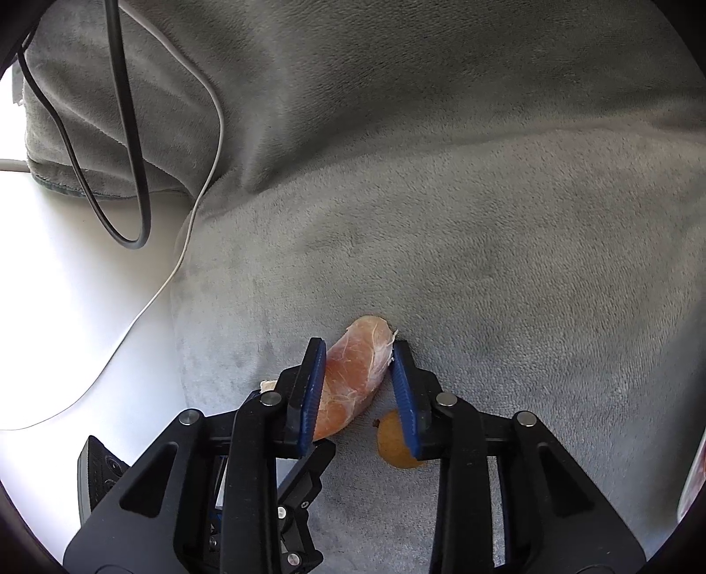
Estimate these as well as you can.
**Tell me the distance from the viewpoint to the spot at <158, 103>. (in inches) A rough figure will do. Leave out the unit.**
4

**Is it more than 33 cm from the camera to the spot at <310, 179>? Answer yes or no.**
no

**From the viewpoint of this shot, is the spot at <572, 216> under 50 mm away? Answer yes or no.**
no

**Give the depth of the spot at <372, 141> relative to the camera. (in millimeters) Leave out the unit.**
125

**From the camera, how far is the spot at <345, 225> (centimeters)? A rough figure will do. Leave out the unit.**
12

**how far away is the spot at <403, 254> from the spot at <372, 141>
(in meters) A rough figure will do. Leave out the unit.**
0.06

